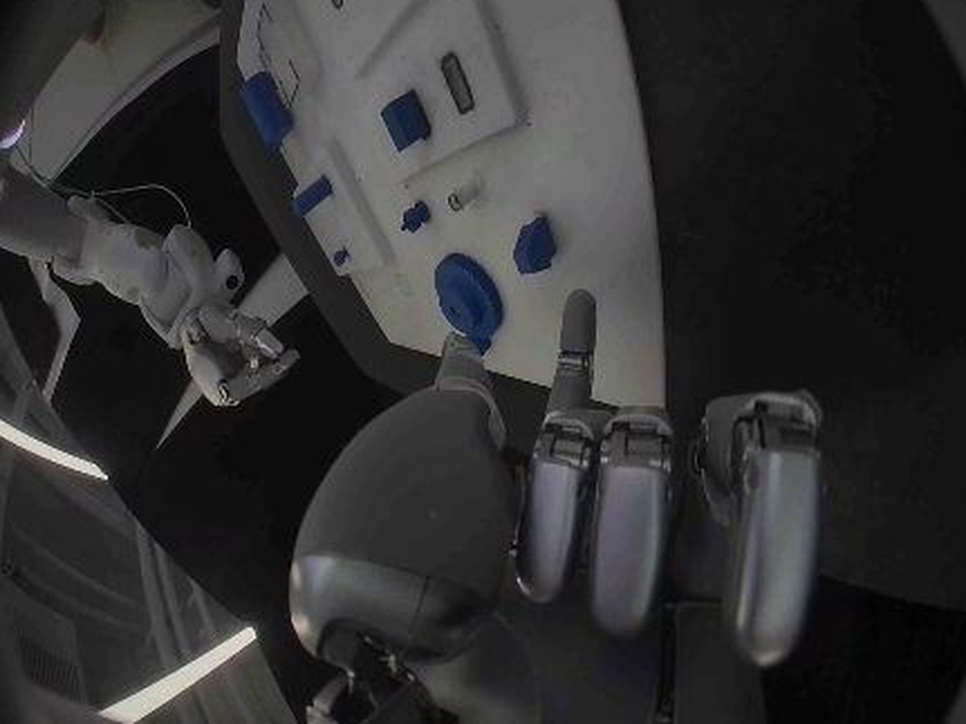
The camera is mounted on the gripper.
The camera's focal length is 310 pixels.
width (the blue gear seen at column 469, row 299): 6.1 centimetres
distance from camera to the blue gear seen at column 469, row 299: 22.2 centimetres
